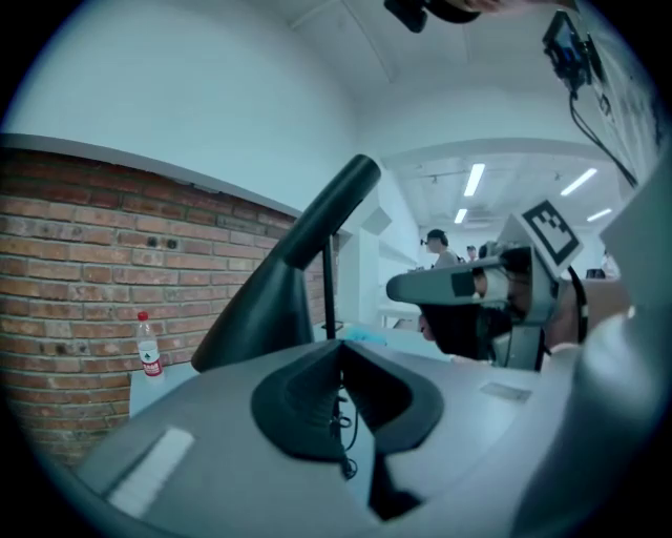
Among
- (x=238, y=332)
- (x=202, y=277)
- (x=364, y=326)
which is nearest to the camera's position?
(x=238, y=332)

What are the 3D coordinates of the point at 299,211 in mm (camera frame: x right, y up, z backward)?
(-191, 283, -784)

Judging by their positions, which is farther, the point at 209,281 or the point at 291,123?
the point at 291,123

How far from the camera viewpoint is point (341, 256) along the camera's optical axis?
1309 millimetres

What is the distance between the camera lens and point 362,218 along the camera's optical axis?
1.202 metres

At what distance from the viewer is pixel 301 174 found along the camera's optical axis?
76.5 cm

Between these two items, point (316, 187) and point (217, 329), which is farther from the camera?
point (316, 187)

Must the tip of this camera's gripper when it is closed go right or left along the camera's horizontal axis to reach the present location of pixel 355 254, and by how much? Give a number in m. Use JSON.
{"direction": "right", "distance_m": 0.141}

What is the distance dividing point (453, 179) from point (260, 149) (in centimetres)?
359.4

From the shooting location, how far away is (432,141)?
0.979 metres

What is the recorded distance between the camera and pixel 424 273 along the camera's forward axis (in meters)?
0.123

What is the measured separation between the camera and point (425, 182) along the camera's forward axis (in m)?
2.842

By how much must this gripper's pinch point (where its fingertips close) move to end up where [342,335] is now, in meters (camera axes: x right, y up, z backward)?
(0.028, -0.346, -0.755)

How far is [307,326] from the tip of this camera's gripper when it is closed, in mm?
63

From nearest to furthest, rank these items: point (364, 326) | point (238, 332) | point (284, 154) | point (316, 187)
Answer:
point (238, 332) → point (284, 154) → point (316, 187) → point (364, 326)

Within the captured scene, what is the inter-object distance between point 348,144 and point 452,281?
4.930ft

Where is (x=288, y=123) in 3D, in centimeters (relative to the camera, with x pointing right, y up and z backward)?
(-25.6, 75.8, -65.0)

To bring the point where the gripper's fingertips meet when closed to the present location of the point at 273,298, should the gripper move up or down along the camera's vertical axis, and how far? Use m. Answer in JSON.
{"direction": "up", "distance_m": 0.023}

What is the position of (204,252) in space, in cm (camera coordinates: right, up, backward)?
(-51.5, 5.3, -51.0)

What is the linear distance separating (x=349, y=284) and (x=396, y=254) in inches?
69.73

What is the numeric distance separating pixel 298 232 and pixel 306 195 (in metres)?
0.736

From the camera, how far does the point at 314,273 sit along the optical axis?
3.477ft

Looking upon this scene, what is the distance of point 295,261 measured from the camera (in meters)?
0.157

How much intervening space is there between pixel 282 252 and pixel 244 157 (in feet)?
2.029

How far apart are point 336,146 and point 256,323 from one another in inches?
51.60

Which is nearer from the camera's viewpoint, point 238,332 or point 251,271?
point 238,332

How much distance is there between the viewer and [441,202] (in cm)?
360.8
